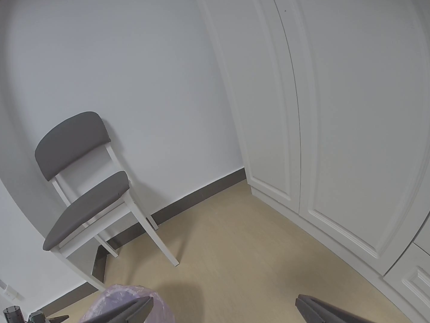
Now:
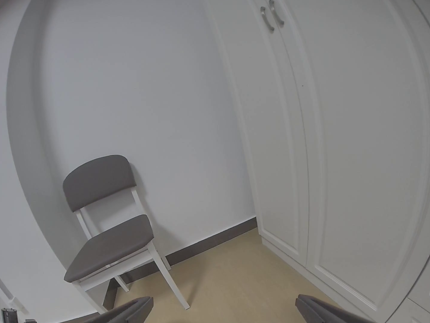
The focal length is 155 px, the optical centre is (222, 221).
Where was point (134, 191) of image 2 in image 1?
[109, 147]
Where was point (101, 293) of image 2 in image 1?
[88, 263]
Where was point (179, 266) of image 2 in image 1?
[166, 224]
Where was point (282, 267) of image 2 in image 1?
[274, 216]
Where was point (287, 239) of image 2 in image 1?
[277, 185]
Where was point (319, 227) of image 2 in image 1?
[312, 165]
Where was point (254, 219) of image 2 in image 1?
[242, 170]
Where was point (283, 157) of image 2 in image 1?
[269, 90]
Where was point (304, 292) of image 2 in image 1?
[297, 240]
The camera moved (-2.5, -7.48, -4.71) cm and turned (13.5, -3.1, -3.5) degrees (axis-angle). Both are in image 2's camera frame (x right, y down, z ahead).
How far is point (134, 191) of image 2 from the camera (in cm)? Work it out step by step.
Match in image 1: (109, 147)
Lens distortion: too large to triangulate
Depth ~ 76.3 cm
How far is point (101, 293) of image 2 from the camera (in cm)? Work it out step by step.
Match in image 1: (88, 263)
Lens distortion: too large to triangulate
Depth ~ 72.6 cm
